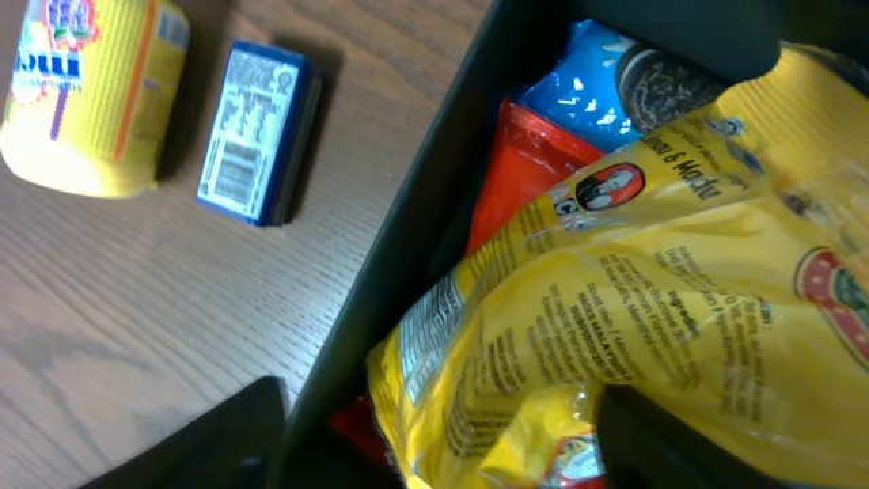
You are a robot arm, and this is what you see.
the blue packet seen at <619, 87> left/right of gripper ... right
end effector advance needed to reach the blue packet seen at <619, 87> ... 6.9cm
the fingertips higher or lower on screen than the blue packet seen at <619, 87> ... lower
